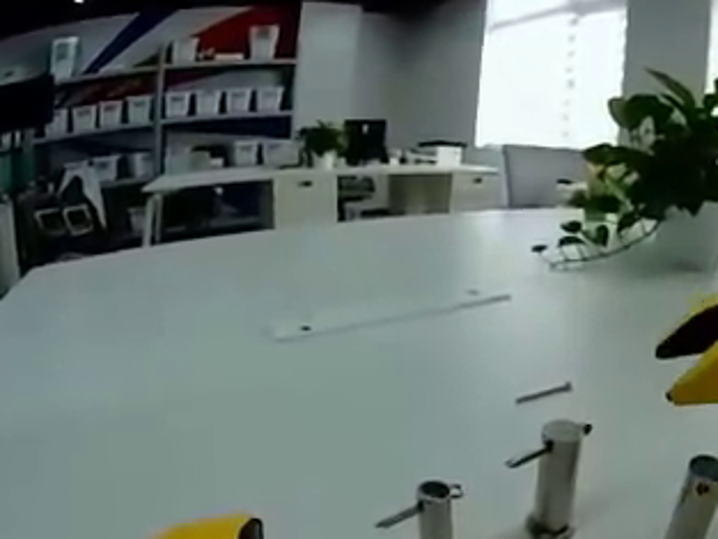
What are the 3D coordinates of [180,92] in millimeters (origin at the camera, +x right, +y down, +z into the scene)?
(-2076, -1892, 4866)

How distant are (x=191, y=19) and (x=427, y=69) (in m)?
2.987

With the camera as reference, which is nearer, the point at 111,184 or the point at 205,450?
the point at 205,450

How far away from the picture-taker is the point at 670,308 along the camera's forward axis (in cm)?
52.1

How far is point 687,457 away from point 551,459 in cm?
14.0

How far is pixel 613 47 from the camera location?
9.554 feet

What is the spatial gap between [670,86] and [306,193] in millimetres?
2580

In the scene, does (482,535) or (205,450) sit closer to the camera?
(482,535)

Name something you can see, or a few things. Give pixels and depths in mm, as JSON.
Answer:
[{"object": "pins", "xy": [553, 478], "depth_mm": 199}, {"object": "bare pin", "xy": [691, 517], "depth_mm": 154}]

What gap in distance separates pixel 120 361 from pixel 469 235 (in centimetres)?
72.2

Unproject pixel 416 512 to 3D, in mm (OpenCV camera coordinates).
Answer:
(18, 93, 170)

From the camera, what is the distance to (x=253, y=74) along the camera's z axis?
520.9 centimetres

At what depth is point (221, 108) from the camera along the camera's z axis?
5085 mm

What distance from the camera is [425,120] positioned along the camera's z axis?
18.353ft

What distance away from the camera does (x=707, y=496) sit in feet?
0.485

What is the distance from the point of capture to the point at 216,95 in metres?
5.004

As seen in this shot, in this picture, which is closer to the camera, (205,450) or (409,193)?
(205,450)

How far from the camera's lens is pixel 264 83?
17.274ft
